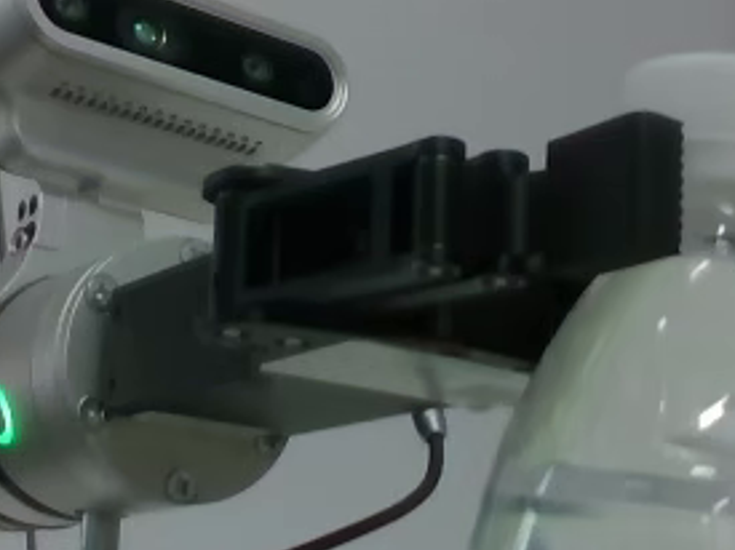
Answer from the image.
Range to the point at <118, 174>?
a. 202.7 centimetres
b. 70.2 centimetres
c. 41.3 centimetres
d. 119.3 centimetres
c. 41.3 centimetres
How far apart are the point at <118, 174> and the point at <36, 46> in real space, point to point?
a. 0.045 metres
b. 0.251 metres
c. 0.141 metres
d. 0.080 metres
a. 0.045 metres
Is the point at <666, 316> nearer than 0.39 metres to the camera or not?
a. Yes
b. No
a. Yes
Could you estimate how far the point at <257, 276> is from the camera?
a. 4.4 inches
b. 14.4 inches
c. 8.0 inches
c. 8.0 inches
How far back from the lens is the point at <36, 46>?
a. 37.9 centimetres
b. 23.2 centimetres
a. 37.9 centimetres
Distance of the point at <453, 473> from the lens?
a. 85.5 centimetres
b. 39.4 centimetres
a. 85.5 centimetres
